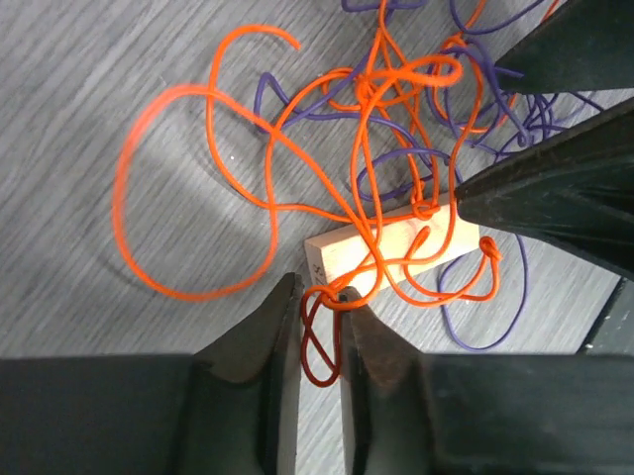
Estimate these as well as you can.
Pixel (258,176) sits 14.8cm from the camera.
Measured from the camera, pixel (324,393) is 17.7cm away.
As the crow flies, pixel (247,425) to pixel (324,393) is 13.2cm.
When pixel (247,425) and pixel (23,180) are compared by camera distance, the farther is pixel (23,180).
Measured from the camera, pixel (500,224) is 13.9cm away.
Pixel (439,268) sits 19.4cm from the camera.
